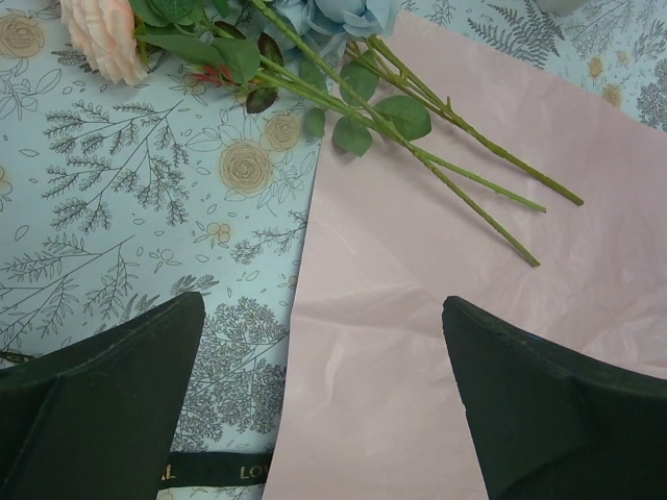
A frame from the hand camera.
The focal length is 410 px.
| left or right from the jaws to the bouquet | left |
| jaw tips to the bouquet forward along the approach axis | 16 centimetres |
